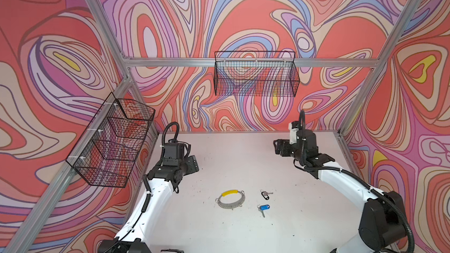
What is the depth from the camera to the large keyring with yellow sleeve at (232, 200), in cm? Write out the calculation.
Edge pixels: (219, 205), (245, 194)
True size ≈ 13.6 cm
Apparent size = √((245 − 219)² + (205 − 194)²) = 28 px
Focal length ≈ 190 px
Distance = focal length × true size ÷ apparent size = 190 × 13.6 ÷ 28 = 92.3 cm
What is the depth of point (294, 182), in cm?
101.2
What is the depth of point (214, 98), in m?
1.10
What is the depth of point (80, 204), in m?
0.69
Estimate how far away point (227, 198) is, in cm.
94.9
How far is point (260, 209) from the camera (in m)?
0.91
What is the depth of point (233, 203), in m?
0.93
